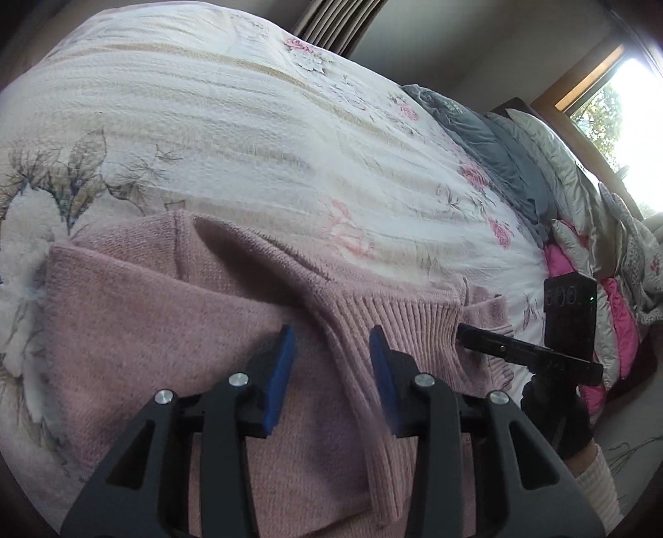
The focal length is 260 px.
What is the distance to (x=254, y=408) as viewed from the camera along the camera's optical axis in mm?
70

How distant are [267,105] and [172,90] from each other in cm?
10.6

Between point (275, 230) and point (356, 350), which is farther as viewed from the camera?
point (275, 230)

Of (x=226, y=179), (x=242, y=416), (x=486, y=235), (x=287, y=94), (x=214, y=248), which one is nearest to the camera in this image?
(x=242, y=416)

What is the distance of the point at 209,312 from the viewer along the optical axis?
0.343ft

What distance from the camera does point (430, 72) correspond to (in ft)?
4.303

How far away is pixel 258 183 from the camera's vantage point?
6.74 inches

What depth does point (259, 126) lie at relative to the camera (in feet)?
0.657

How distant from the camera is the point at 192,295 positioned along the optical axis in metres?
0.103

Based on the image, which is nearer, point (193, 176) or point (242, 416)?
point (242, 416)

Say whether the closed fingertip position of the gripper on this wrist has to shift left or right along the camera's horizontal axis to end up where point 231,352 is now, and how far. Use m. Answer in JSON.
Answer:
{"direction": "left", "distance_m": 0.045}

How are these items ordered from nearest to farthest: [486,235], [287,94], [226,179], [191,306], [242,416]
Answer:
[242,416] → [191,306] → [226,179] → [287,94] → [486,235]

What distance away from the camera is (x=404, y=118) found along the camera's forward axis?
623 millimetres

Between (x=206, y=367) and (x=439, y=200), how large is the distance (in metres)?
0.392

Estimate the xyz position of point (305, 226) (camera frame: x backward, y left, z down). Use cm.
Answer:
(-17.3, 2.0, -3.2)

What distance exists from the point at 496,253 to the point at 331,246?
0.377 meters

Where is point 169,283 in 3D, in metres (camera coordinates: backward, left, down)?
(-0.097, 0.074, 0.005)

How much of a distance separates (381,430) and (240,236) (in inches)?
5.02

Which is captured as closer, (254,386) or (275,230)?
(254,386)

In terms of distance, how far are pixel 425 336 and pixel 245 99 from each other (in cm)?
28.1

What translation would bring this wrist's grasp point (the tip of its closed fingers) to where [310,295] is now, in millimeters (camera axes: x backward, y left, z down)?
(-1, 12, -23)

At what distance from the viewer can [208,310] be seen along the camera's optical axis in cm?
10.5

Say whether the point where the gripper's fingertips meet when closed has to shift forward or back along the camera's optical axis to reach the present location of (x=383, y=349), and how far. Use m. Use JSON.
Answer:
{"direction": "back", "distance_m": 0.031}

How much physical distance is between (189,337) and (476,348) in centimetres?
23.0

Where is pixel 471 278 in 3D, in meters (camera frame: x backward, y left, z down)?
(-0.328, -0.197, 0.009)

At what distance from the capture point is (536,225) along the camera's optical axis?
678 mm

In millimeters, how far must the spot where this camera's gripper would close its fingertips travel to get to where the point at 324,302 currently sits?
20
